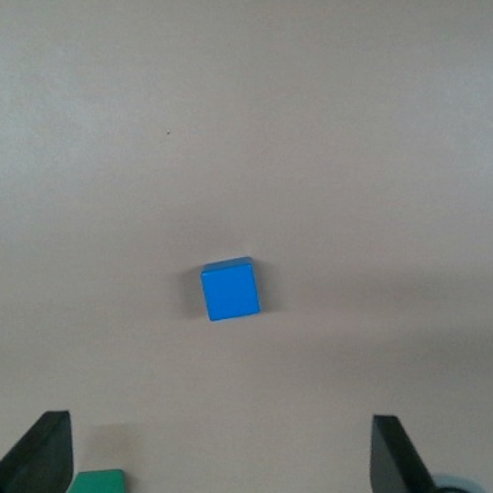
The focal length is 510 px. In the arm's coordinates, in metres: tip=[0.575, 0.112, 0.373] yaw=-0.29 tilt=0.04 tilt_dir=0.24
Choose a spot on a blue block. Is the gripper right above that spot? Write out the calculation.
Blue block: at (228, 282)
Spot straight below the gripper: (233, 271)
Gap right in the image ~ -0.005 m
Gap up in the image ~ -0.011 m
Image right, in the arm's axes = (cos(yaw), sin(yaw)) = (cos(-0.29), sin(-0.29)) = (0.958, -0.286)
Image up, in the arm's axes = (-sin(yaw), cos(yaw)) = (0.286, 0.958)
Move = gap right * image right + gap up * image up = -0.005 * (0.958, -0.286) + (-0.011) * (0.286, 0.958) = (-0.008, -0.009) m
New position = tip + move = (0.575, 0.112) + (-0.008, -0.009) = (0.567, 0.103) m
Length of the move = sqrt((-0.008)**2 + (-0.009)**2) = 0.012 m
Lined up (within 0.02 m)? 0.012 < 0.02, so yes
